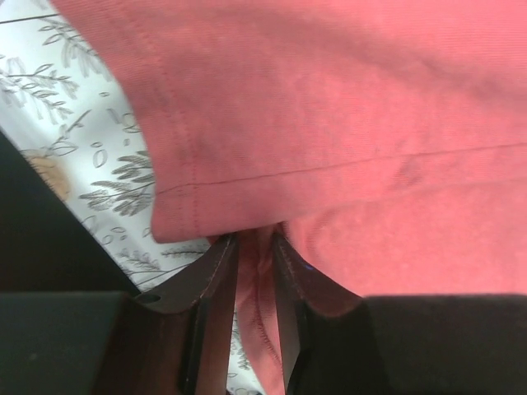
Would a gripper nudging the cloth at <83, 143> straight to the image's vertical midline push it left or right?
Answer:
right
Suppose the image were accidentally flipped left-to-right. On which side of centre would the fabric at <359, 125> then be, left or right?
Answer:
left
